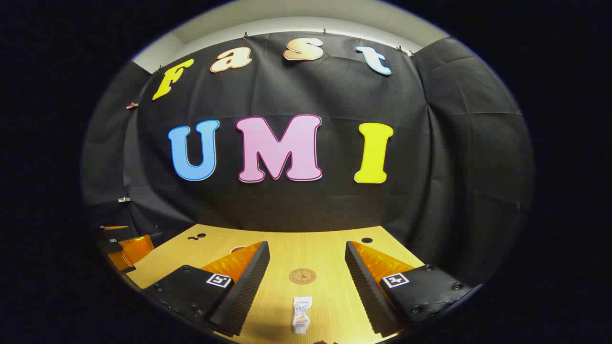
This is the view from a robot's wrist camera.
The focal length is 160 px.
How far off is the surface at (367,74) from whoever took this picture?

Approximately 0.571 m.

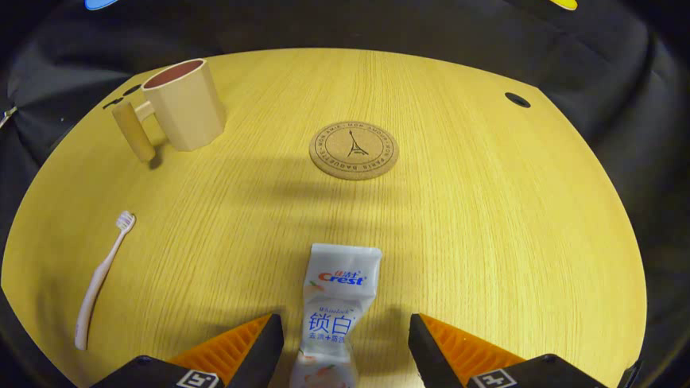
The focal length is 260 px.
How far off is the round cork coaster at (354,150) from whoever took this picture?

Approximately 0.263 m.

